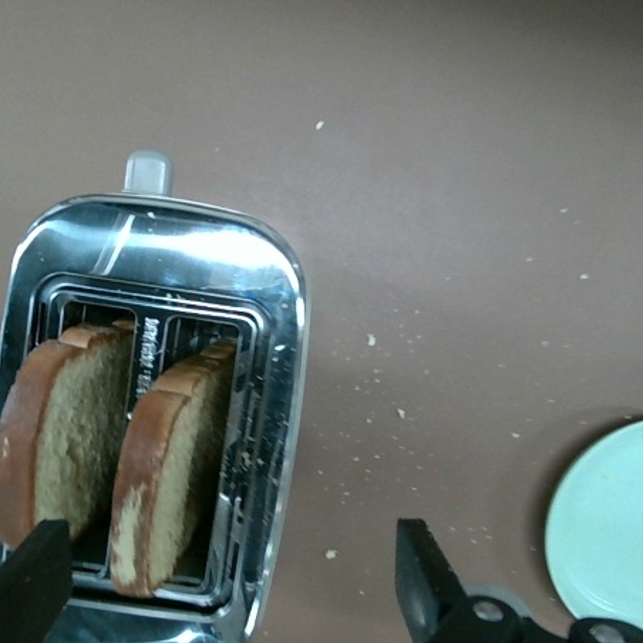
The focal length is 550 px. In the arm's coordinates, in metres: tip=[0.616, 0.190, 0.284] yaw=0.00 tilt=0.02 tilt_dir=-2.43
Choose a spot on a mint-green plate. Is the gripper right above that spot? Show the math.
Mint-green plate: at (633, 518)
Going straight down, the gripper lands at: (254, 424)
Error right in the picture ≈ 0.308 m
Error up in the picture ≈ -0.138 m
Picture right, in the arm's axes = (cos(yaw), sin(yaw)) = (cos(0.00), sin(0.00)) = (1.000, 0.000)
Picture up, in the arm's axes = (-sin(yaw), cos(yaw)) = (0.000, 1.000)
Move = error right × picture right + error up × picture up = 0.308 × (1.000, 0.000) + (-0.138) × (0.000, 1.000) = (0.308, -0.138) m
Goal = tip + move = (0.616, 0.190) + (0.308, -0.138) = (0.924, 0.052) m
Distance to move = √(0.308² + (-0.138)²) = 0.338 m
Lined up (within 0.02 m)? 0.338 ≥ 0.02, so no
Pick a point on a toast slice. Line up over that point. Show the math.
Toast slice: at (167, 482)
Going straight down, the gripper lands at: (254, 424)
Error right in the picture ≈ -0.038 m
Error up in the picture ≈ -0.016 m
Picture right, in the arm's axes = (cos(yaw), sin(yaw)) = (cos(0.00), sin(0.00)) = (1.000, 0.000)
Picture up, in the arm's axes = (-sin(yaw), cos(yaw)) = (0.000, 1.000)
Move = error right × picture right + error up × picture up = -0.038 × (1.000, 0.000) + (-0.016) × (0.000, 1.000) = (-0.038, -0.016) m
Goal = tip + move = (0.616, 0.190) + (-0.038, -0.016) = (0.578, 0.174) m
Distance to move = √((-0.038)² + (-0.016)²) = 0.041 m
Lined up before moving (within 0.02 m)? 0.041 ≥ 0.02, so no
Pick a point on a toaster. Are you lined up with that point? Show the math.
Toaster: at (201, 273)
Going straight down, the gripper lands at: (254, 424)
Error right in the picture ≈ -0.024 m
Error up in the picture ≈ 0.075 m
Picture right, in the arm's axes = (cos(yaw), sin(yaw)) = (cos(0.00), sin(0.00)) = (1.000, 0.000)
Picture up, in the arm's axes = (-sin(yaw), cos(yaw)) = (0.000, 1.000)
Move = error right × picture right + error up × picture up = -0.024 × (1.000, 0.000) + 0.075 × (0.000, 1.000) = (-0.024, 0.075) m
Goal = tip + move = (0.616, 0.190) + (-0.024, 0.075) = (0.592, 0.265) m
Distance to move = √((-0.024)² + 0.075²) = 0.079 m
Lined up (within 0.02 m)? 0.079 ≥ 0.02, so no
